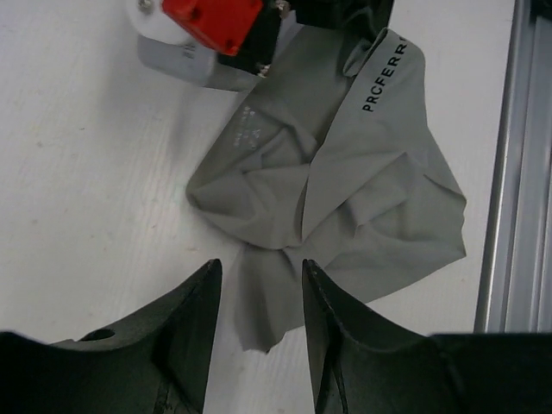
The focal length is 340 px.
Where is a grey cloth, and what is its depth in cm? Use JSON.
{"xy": [326, 170], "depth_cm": 23.1}
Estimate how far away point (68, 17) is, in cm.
20.1
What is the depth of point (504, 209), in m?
0.262
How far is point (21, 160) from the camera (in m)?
0.188
